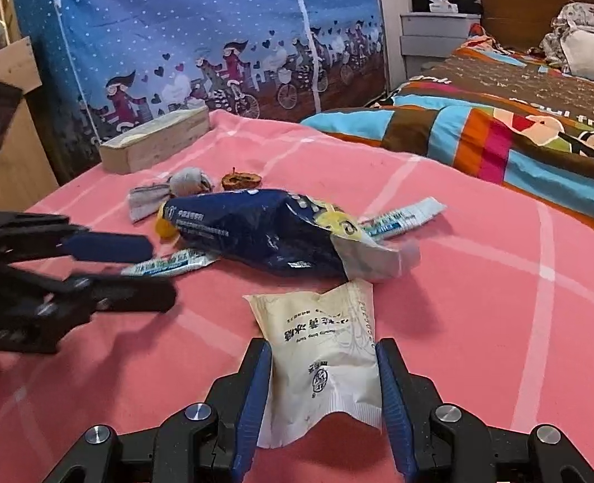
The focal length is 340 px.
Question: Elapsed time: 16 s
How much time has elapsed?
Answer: 16 s

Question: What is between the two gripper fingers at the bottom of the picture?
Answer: a cream packet

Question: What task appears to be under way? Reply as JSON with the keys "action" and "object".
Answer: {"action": "pick up", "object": "cream packet"}

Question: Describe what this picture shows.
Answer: Black gripper jaws reach over a pink cloth scattered with packets and other small items, with a striped bed and a cartoon-printed curtain behind.

Question: how far away is the spot at (592, 242) from the cream snack wrapper at (321, 360)
Answer: Approx. 19.9 cm

